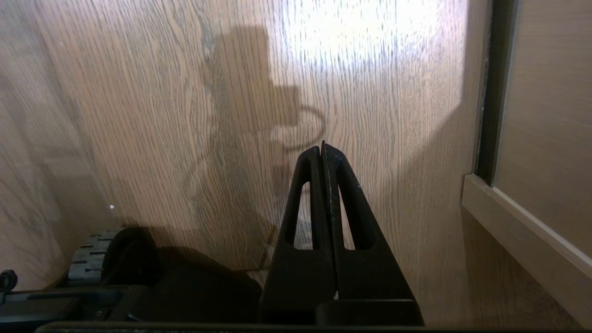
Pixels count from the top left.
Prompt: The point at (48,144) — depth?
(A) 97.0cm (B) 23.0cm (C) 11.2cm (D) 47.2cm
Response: D

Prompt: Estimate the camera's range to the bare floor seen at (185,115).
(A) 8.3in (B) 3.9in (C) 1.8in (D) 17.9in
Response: D

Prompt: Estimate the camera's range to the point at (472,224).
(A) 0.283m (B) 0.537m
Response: B

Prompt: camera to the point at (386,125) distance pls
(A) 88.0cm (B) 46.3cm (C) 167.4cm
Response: B

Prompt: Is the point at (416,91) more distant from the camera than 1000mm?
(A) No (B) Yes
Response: A

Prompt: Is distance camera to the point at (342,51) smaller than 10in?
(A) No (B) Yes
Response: A

